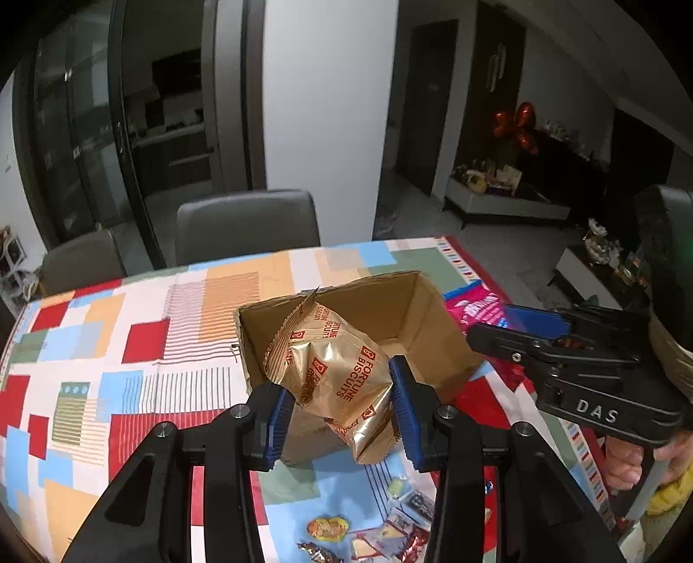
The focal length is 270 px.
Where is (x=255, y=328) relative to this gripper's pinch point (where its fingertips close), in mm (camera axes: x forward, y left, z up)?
(160, 99, -5)

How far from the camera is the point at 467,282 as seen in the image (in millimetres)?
560

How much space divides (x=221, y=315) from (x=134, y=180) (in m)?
1.211

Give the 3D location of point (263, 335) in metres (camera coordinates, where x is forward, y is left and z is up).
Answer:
(0.304, 0.095, -0.049)

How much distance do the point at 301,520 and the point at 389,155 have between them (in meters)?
3.706

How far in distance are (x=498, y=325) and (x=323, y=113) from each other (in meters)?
1.229

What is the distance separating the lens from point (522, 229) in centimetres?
243.2

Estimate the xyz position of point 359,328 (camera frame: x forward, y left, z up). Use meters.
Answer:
(0.367, -0.023, -0.047)

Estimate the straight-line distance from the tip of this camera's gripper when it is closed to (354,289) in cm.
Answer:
18.5

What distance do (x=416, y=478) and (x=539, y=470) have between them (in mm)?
299

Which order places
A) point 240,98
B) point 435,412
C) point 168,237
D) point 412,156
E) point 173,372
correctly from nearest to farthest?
point 435,412
point 173,372
point 240,98
point 168,237
point 412,156

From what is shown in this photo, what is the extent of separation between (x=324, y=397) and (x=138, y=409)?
0.396 m

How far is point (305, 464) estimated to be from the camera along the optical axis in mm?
285

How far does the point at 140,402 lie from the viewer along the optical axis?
307 mm

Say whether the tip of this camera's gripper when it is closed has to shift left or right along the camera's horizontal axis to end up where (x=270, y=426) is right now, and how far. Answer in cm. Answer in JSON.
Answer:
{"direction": "left", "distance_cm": 2.2}

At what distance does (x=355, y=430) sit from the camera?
0.098 meters

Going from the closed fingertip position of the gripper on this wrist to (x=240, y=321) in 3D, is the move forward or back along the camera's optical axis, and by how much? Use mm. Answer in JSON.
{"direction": "forward", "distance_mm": 130}

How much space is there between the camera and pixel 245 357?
9.17 inches

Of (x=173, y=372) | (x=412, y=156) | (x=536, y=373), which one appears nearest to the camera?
(x=536, y=373)

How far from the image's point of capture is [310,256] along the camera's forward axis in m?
0.593

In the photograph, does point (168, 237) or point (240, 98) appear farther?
point (168, 237)

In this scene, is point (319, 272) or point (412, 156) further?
point (412, 156)

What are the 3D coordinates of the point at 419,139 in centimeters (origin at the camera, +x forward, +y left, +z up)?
(262.9, -88.7, 180.3)

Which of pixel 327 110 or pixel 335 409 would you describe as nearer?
pixel 335 409

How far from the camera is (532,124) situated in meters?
1.738

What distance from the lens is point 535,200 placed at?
2.202 metres

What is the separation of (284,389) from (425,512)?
0.960 ft
